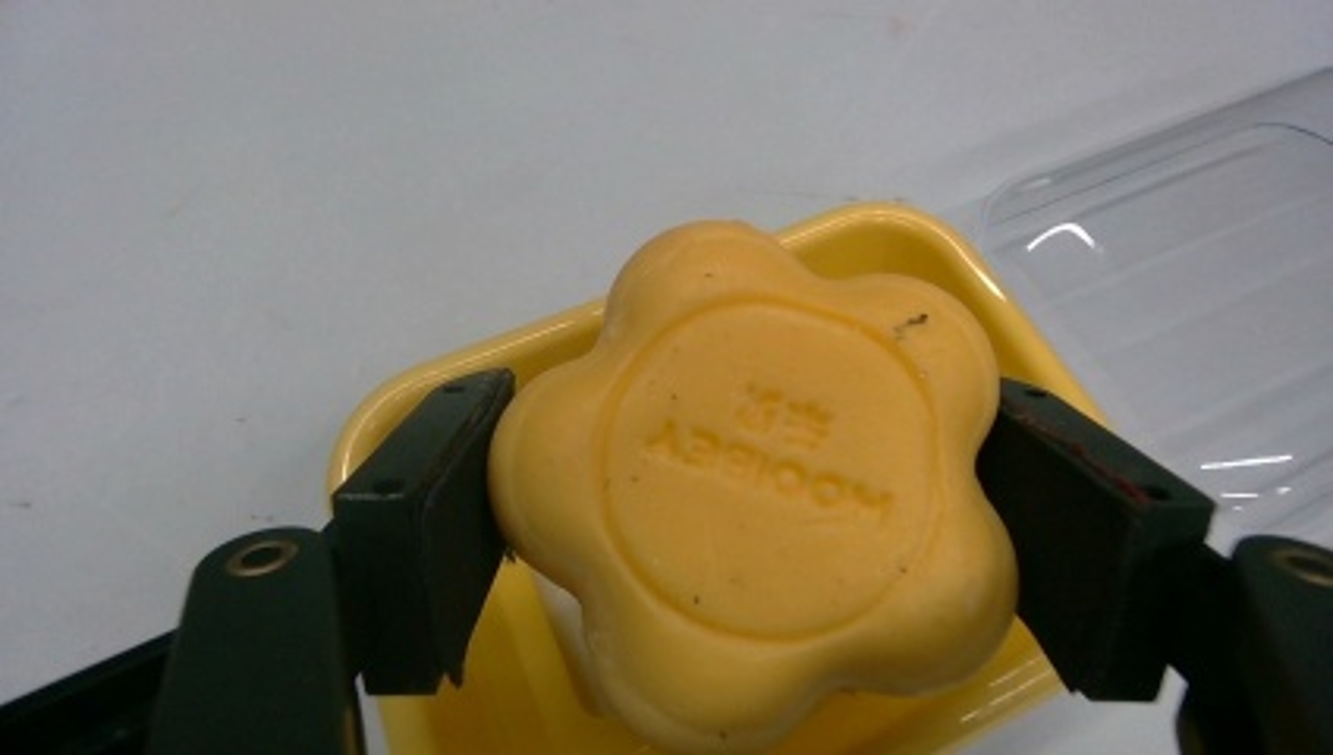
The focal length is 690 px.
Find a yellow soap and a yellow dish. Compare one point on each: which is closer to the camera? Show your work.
Yellow soap: pixel (737, 492), depth ~ 6.5 cm
Yellow dish: pixel (517, 712), depth ~ 12.2 cm
Comparison: 6.5 < 12.2
Answer: yellow soap
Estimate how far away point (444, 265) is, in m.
0.18
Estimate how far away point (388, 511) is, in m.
0.06
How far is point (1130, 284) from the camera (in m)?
0.17
